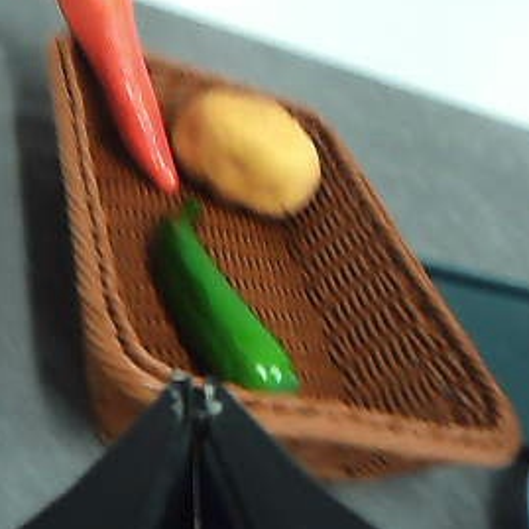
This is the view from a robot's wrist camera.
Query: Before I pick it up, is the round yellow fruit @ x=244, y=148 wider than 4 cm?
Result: yes
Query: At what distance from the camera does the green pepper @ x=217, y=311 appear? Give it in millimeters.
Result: 392 mm
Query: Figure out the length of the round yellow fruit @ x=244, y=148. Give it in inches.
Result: 3.7 in
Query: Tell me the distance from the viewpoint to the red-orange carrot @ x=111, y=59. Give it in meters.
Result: 0.491 m
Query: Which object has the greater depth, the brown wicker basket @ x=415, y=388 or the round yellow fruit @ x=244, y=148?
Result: the round yellow fruit
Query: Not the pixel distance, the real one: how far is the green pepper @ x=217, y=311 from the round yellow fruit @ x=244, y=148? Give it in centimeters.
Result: 13.8 cm
